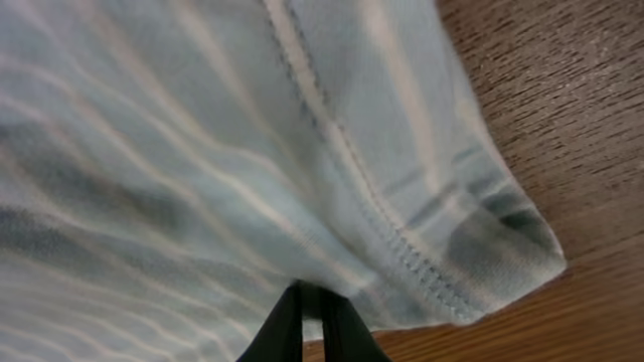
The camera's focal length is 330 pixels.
the spot at x=618, y=308 vs the spot at x=162, y=52 depth delta ... 5 cm
straight-line distance the spot at x=618, y=308 to the spot at x=236, y=167 ... 13 cm
depth of the spot at x=136, y=272 ... 9 cm
